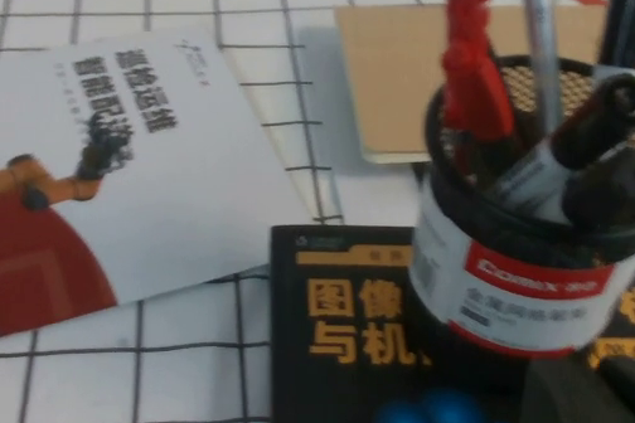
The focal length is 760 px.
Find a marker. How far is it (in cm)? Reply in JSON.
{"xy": [617, 107], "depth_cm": 20.3}
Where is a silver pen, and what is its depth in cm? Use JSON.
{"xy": [539, 15], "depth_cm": 27.2}
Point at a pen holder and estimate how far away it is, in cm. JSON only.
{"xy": [512, 287], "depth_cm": 26.2}
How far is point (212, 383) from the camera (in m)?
0.34
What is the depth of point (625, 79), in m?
0.20
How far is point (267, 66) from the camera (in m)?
0.50
